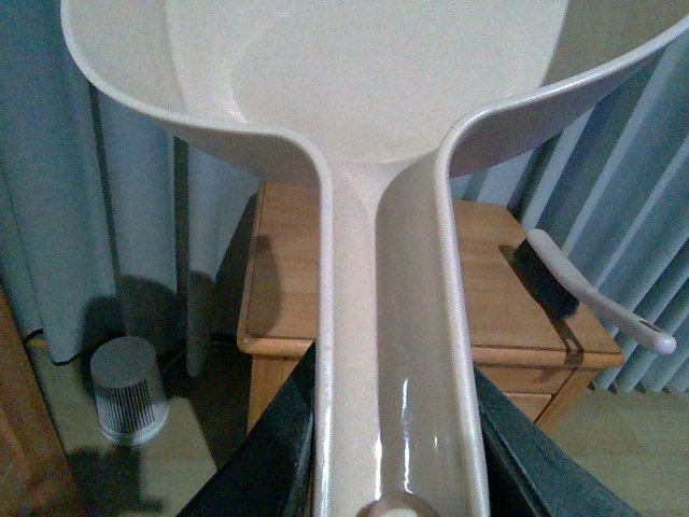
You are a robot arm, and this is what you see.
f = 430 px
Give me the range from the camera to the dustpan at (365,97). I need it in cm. 17.6
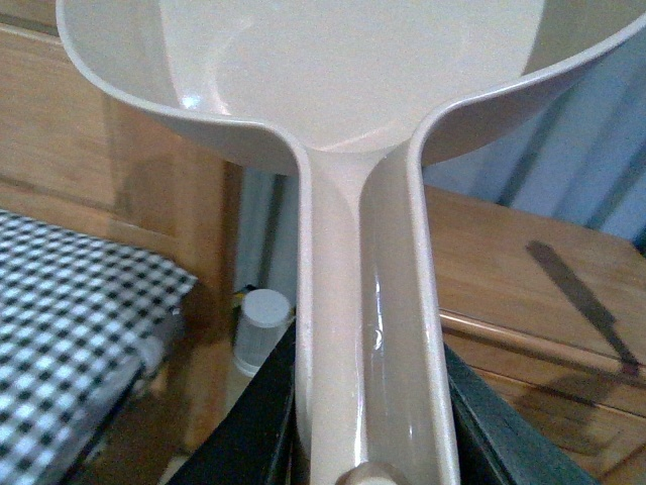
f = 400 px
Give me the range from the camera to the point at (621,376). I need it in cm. 54.2
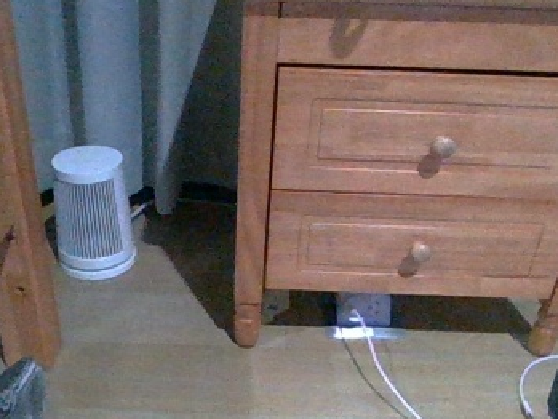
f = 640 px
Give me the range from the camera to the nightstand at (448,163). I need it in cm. 73.7
